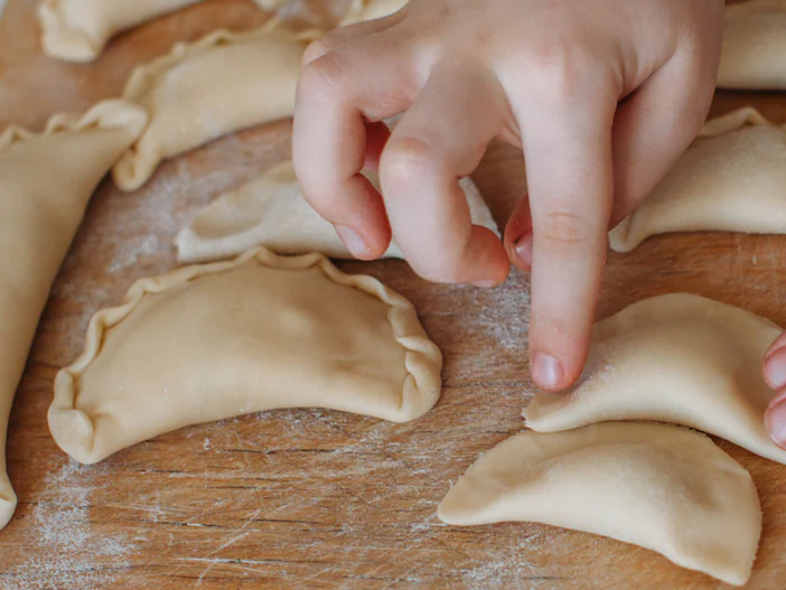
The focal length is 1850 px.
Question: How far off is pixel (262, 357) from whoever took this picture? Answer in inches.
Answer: Approximately 17.3 inches.

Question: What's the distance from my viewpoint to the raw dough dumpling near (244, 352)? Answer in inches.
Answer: Approximately 17.4 inches.

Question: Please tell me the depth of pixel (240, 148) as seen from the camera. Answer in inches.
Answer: Approximately 19.7 inches.

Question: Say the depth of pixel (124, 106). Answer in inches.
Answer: Approximately 19.8 inches.

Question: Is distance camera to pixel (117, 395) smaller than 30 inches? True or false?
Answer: True.

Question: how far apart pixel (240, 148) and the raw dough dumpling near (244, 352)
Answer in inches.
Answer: Approximately 3.2 inches.

